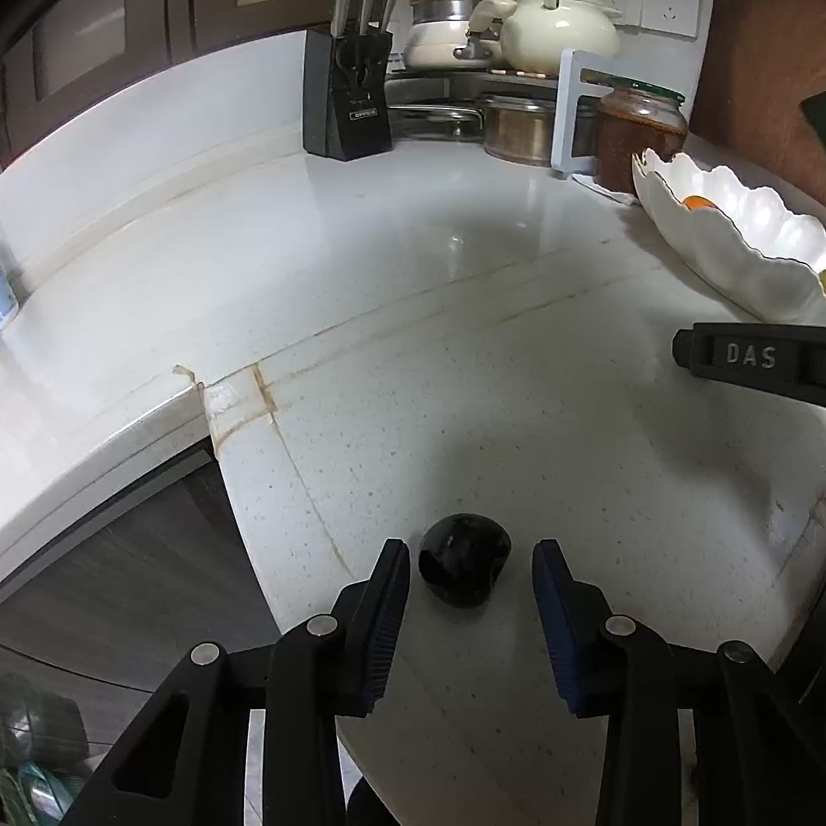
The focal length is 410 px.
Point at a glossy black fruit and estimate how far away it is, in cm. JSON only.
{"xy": [463, 567], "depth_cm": 11.1}
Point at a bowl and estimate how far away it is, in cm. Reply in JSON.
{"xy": [738, 244], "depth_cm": 18.5}
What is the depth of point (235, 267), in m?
0.261
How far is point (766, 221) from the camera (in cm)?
30.8
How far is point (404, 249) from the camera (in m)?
0.265
